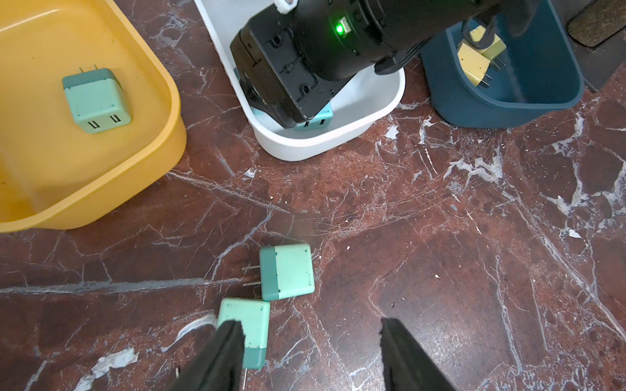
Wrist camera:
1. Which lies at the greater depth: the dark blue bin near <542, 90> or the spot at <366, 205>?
the dark blue bin near <542, 90>
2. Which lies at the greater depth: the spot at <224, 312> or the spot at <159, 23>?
the spot at <159, 23>
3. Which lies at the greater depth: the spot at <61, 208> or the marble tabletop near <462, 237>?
the marble tabletop near <462, 237>
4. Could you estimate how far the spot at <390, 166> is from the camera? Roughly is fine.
297 millimetres
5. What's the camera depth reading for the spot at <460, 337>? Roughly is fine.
260 millimetres
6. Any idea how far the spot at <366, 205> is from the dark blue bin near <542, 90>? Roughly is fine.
278 millimetres
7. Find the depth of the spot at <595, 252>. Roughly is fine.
313 millimetres
